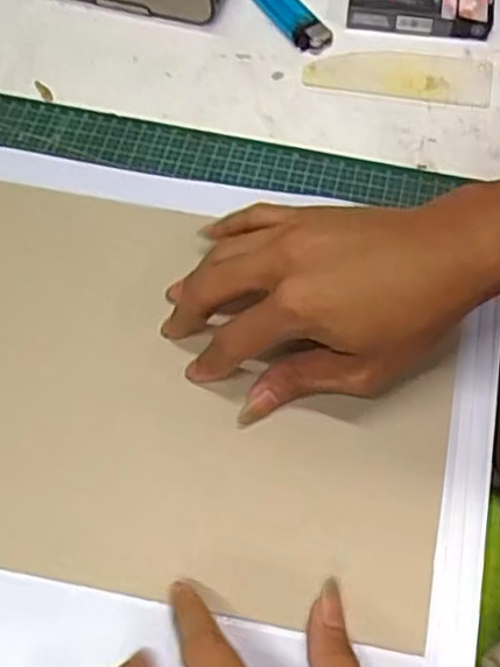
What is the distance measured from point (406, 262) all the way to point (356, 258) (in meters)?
0.022

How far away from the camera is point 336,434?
374 mm

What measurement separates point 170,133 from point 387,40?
0.168 meters

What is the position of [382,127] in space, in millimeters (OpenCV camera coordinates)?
(86, -133, 482)

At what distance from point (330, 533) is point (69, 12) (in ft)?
1.365

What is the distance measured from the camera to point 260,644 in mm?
331

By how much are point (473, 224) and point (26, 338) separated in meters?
0.244

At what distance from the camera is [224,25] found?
0.538 metres

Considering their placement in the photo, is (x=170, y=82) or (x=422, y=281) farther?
(x=170, y=82)

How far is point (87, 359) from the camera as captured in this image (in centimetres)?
41.0

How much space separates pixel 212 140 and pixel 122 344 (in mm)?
156

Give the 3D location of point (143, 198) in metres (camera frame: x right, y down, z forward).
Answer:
(-0.062, -0.079, 0.450)

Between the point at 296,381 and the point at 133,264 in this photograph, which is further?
the point at 133,264

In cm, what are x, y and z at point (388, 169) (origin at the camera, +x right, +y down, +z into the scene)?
(8.6, -10.2, 46.5)

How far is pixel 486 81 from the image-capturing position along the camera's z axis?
1.613 feet

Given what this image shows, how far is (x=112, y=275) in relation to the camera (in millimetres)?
431

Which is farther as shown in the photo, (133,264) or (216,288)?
(133,264)

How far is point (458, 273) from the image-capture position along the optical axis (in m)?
0.320

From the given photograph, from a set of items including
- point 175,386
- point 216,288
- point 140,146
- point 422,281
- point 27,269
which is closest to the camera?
point 422,281

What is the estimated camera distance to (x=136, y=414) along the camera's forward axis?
0.391m

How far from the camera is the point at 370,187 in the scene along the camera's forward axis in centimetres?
46.0

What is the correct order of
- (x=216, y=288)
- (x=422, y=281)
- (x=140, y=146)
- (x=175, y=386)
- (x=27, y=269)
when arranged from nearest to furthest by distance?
(x=422, y=281)
(x=216, y=288)
(x=175, y=386)
(x=27, y=269)
(x=140, y=146)

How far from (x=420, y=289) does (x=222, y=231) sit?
127 millimetres
